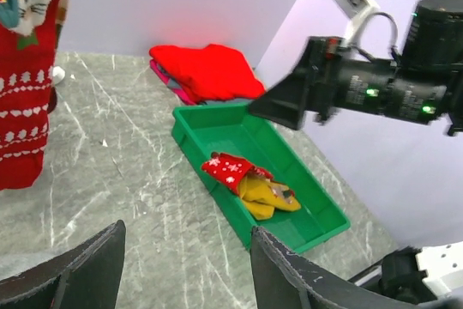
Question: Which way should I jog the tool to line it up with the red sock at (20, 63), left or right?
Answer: left

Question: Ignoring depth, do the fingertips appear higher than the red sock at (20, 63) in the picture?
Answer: no

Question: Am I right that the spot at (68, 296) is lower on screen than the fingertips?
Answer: yes

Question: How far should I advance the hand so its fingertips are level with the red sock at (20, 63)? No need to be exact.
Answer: 8 inches

